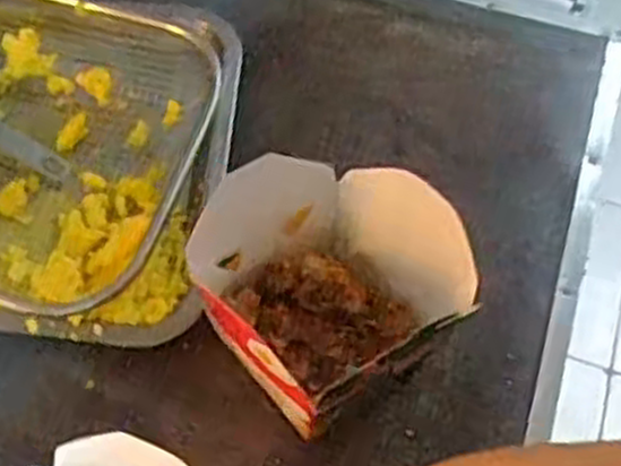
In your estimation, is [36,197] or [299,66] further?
[299,66]

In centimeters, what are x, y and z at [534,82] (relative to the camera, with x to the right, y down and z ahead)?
(15.3, -10.5, 65.6)

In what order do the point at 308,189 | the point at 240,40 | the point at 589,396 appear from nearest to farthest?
the point at 308,189 → the point at 240,40 → the point at 589,396

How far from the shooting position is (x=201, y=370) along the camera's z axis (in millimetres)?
519

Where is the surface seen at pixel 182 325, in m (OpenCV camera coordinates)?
(-0.074, 0.053, 0.521)

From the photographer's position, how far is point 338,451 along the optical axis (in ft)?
1.698

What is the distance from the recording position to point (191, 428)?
513mm

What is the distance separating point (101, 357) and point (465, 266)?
8.34 inches

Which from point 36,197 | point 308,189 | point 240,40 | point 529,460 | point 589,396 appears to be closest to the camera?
point 529,460

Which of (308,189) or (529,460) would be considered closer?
(529,460)

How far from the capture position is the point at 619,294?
148.5cm

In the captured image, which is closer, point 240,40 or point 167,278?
point 167,278

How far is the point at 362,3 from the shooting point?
0.670 metres

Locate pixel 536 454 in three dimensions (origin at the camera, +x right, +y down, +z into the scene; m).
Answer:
(0.085, 0.085, 0.367)

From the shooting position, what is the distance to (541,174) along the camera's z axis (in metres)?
0.612

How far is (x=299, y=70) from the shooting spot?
636 millimetres

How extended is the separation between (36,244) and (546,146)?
339mm

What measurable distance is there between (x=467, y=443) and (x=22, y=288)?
0.881 ft

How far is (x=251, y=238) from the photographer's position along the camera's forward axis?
19.60 inches

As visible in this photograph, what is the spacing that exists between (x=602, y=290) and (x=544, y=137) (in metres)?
0.907

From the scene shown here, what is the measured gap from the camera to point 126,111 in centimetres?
58.9

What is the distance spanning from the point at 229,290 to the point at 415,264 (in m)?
0.103

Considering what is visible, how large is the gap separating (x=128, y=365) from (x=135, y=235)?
0.248 feet
